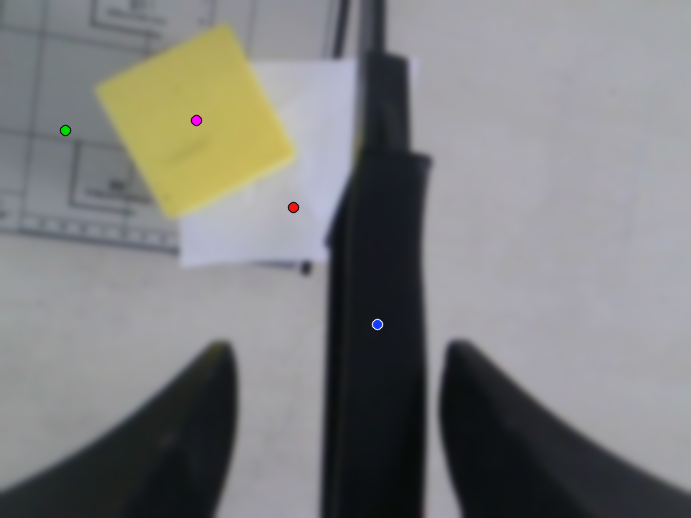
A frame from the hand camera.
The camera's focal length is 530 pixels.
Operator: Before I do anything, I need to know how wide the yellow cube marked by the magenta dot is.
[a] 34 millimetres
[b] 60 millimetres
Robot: b
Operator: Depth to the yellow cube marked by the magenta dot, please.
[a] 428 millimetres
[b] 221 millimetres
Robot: b
